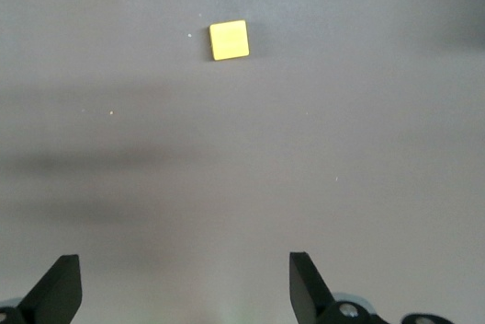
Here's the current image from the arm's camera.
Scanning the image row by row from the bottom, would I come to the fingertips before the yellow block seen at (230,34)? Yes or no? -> Yes.
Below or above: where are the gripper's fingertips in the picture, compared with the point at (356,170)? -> The gripper's fingertips appear below the point at (356,170) in the picture.
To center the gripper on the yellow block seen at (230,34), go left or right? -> Easy: right.
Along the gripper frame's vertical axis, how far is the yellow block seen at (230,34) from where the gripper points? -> You'd move 6.1 inches up.
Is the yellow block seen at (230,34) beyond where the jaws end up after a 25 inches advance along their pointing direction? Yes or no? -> No.
